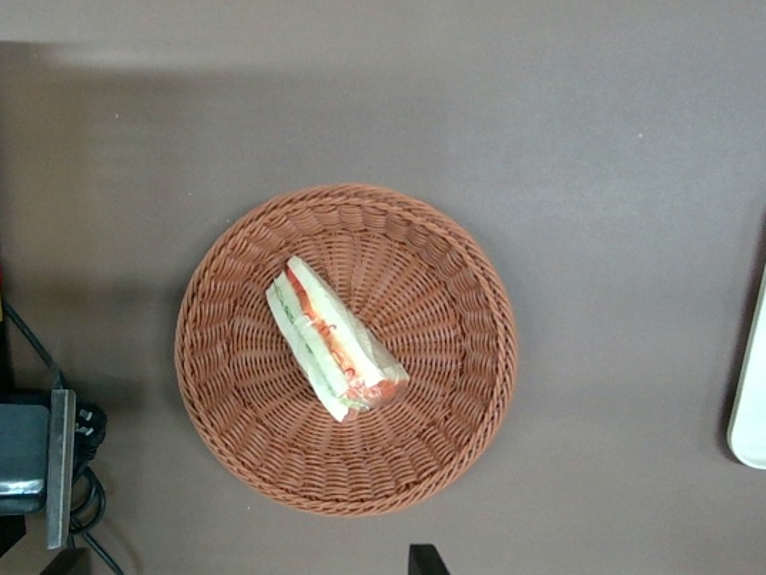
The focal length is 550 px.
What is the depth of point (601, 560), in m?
0.559
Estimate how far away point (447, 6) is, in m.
0.468
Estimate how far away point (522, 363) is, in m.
0.525
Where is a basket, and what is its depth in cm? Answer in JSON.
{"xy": [402, 266], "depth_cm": 49.9}
